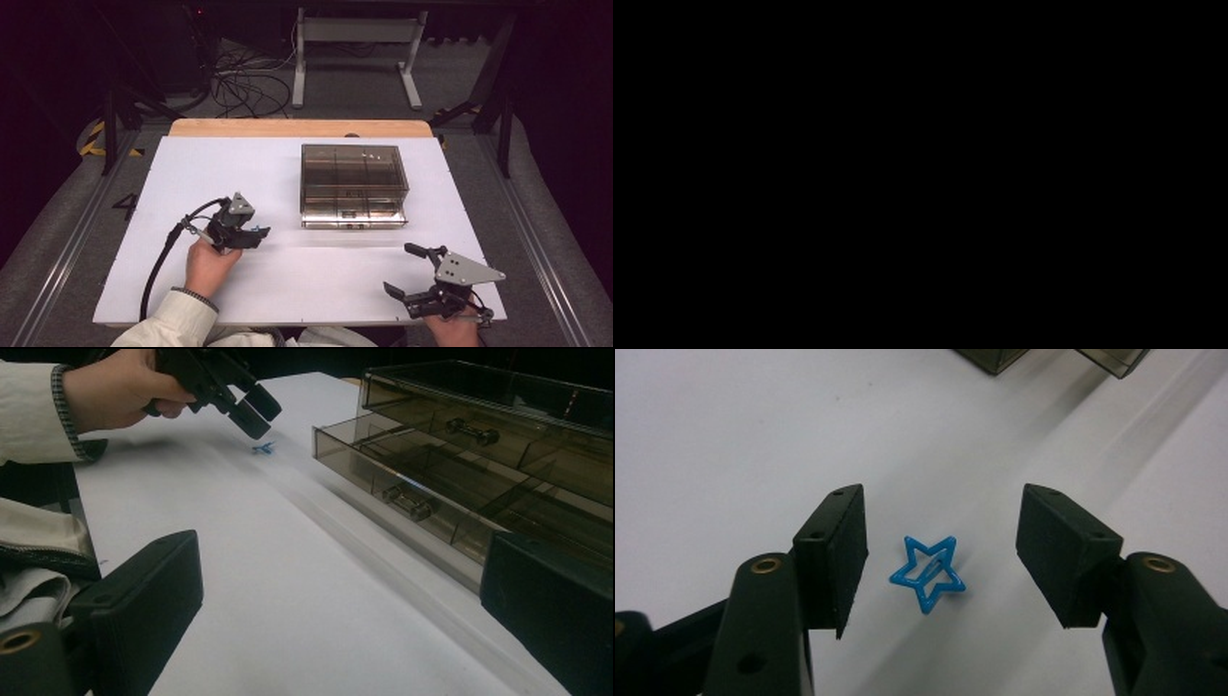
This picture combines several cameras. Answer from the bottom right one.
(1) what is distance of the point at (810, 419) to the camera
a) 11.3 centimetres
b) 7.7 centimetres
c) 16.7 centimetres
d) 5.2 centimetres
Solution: c) 16.7 centimetres
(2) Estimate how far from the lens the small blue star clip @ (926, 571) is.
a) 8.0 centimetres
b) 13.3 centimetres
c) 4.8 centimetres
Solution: b) 13.3 centimetres
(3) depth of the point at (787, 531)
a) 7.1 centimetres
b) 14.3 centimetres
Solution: b) 14.3 centimetres
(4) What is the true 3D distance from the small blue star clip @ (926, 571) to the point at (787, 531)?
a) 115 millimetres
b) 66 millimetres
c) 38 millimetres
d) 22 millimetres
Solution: b) 66 millimetres
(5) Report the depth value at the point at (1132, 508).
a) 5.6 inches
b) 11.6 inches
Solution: a) 5.6 inches
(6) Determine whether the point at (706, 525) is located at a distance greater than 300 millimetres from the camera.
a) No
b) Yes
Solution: a) No
